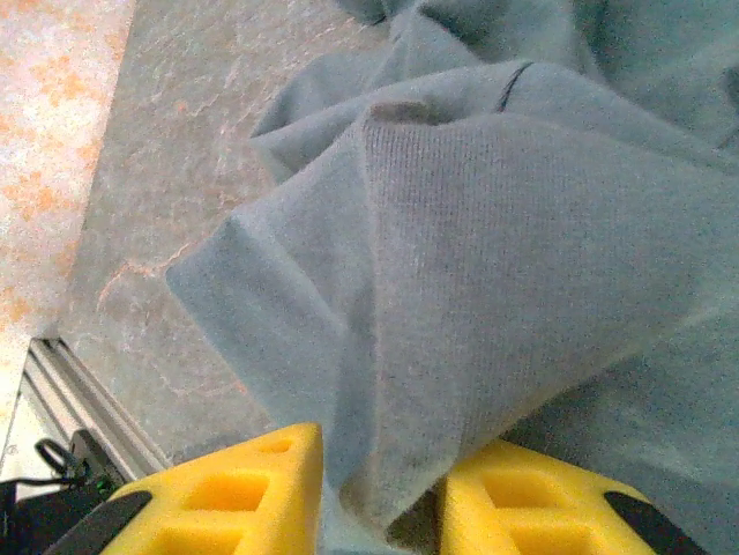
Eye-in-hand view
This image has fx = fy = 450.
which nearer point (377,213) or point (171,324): Point (377,213).
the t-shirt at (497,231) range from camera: 7.1cm.
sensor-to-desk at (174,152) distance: 39.7cm.
